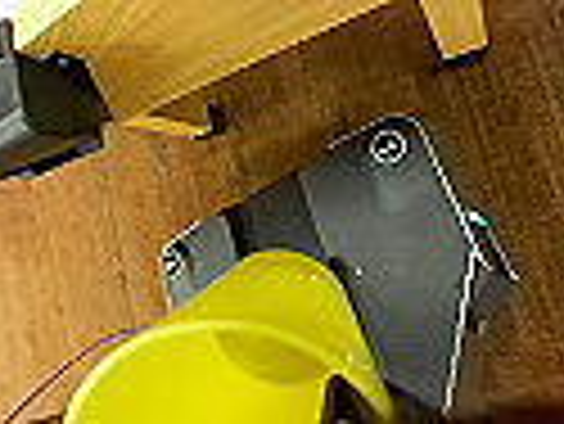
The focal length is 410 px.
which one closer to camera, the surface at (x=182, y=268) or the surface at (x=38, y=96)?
The surface at (x=38, y=96).

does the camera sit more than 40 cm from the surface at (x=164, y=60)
No.

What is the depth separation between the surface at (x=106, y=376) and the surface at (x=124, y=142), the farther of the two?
127.9 cm.

